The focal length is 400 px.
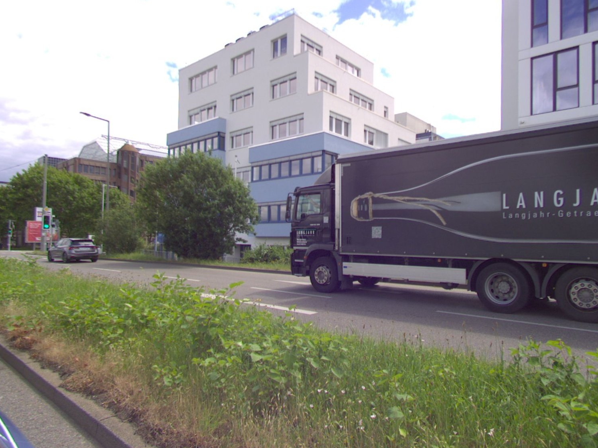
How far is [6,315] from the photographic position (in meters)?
6.25

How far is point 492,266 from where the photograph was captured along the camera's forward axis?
7898mm

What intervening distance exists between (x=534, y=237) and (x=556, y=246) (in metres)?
0.38

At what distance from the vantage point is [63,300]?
21.9ft

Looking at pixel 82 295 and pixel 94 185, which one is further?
pixel 94 185

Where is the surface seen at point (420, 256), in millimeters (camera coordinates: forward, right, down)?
(8461, 2623, 674)

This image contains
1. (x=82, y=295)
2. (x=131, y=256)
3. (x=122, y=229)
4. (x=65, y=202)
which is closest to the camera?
(x=82, y=295)

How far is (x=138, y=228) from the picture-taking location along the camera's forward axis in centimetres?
2882

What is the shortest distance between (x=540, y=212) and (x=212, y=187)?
1640cm

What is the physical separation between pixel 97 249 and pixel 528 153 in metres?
22.9

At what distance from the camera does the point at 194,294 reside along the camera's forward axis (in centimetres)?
1039

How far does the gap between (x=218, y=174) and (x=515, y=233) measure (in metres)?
16.4

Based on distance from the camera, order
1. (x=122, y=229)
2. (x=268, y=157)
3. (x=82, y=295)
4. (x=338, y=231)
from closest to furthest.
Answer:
(x=82, y=295) < (x=338, y=231) < (x=122, y=229) < (x=268, y=157)

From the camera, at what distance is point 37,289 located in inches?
292

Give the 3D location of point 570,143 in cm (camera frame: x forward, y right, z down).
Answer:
(659, 462, -134)

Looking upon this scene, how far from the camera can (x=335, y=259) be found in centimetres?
1062

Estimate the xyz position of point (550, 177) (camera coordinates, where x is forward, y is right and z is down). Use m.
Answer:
(6.80, 4.40, -0.79)

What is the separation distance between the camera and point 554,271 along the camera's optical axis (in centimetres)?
678

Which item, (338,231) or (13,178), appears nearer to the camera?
(338,231)

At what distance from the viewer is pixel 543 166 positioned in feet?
22.5

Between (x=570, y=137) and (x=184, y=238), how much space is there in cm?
1783

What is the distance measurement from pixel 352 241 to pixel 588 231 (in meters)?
4.89

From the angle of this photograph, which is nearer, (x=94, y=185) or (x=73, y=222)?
(x=73, y=222)
